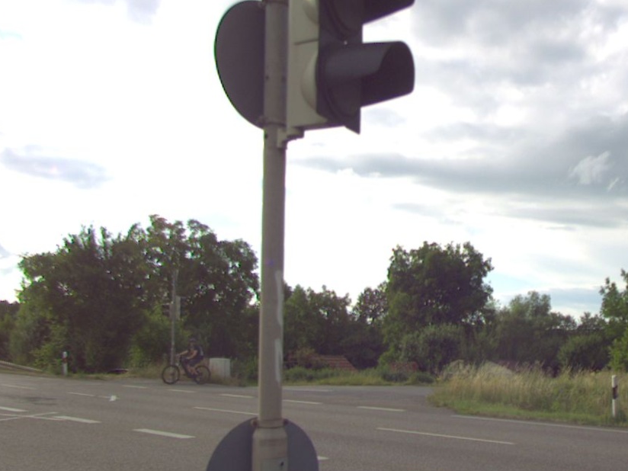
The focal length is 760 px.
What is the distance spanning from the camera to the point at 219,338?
53.1 meters

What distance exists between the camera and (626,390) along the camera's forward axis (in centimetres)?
2503

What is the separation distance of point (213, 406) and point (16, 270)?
24.5 metres

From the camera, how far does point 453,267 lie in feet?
224

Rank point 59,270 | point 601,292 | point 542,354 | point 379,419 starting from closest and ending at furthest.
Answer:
point 379,419 → point 59,270 → point 542,354 → point 601,292

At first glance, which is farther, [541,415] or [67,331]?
[67,331]

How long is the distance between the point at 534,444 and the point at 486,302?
57701 millimetres

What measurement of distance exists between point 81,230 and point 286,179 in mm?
37536

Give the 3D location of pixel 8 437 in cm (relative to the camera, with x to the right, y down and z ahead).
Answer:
(-457, 298, 1198)

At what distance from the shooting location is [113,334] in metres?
38.1

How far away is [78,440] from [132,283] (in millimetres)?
26732

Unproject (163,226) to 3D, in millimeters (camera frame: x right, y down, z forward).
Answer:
(-11694, -536, 63131)

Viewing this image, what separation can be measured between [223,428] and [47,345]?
3225cm

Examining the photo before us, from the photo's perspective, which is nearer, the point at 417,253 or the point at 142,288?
the point at 142,288

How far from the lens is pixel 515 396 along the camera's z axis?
65.2 feet

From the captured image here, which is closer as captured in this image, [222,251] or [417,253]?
[222,251]

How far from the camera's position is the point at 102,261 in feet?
128

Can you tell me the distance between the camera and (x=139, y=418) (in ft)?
51.0

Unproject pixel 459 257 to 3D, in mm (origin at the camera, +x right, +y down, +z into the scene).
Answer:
(13870, 2030, 71489)

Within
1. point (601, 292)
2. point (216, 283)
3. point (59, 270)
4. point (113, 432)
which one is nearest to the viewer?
point (113, 432)

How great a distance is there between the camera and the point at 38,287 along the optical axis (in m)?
40.1

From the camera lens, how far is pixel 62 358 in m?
41.0

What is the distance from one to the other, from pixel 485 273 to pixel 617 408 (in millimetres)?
45206
